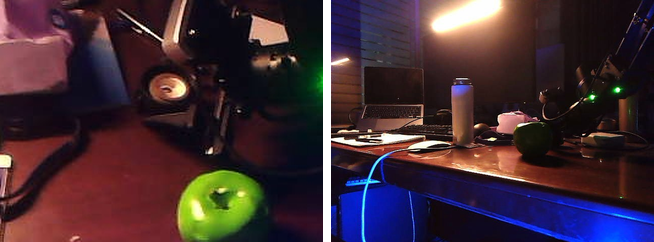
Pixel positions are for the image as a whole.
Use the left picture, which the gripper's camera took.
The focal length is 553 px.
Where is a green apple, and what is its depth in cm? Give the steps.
Pixel: (224, 218)
Endpoints: (176, 218), (268, 218)
Size in pixels = 268 - 176 = 92 px
Actual size: about 7.6 cm
Depth = focal length * actual size / size in pixels = 553 * 7.6 / 92 = 45.7 cm
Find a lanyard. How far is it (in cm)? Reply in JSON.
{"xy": [36, 188], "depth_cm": 52.2}
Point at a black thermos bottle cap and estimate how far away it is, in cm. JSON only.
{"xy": [169, 92], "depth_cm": 55.6}
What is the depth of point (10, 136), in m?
0.55
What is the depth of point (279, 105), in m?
0.52
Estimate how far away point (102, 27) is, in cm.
64.6
